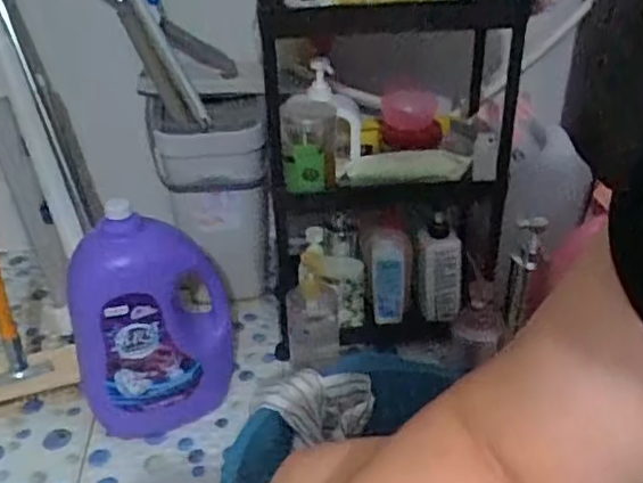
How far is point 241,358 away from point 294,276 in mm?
232

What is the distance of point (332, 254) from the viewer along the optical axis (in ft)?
3.74

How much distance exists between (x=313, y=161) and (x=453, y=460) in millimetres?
766

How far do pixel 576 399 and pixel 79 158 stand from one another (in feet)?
3.48

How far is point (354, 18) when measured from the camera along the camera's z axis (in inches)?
39.66

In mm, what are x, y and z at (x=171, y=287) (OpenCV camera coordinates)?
(-206, 63, 971)

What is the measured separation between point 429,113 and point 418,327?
0.41 metres

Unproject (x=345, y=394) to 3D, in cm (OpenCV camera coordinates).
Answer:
(2.9, 18.8, 86.9)

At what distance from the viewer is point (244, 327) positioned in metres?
1.25

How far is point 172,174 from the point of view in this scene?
1174 millimetres

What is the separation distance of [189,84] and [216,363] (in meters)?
0.55

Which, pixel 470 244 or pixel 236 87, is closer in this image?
pixel 470 244

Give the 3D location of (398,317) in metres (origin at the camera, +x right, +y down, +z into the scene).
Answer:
(0.129, 0.126, 1.173)

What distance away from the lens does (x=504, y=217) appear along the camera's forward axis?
1.15 metres

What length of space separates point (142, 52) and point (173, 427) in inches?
24.37

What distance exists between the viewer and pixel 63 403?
1.10 meters

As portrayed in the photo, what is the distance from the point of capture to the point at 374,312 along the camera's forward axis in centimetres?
115.4

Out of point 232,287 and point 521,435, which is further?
point 232,287

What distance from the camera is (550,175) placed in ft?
3.94

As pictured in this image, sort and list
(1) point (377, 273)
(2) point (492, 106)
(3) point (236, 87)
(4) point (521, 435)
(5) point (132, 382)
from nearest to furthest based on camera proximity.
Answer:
(4) point (521, 435), (5) point (132, 382), (1) point (377, 273), (2) point (492, 106), (3) point (236, 87)

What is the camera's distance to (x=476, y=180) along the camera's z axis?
42.15 inches

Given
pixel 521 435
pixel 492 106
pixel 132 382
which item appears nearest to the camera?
pixel 521 435

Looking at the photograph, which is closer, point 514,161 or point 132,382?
point 132,382
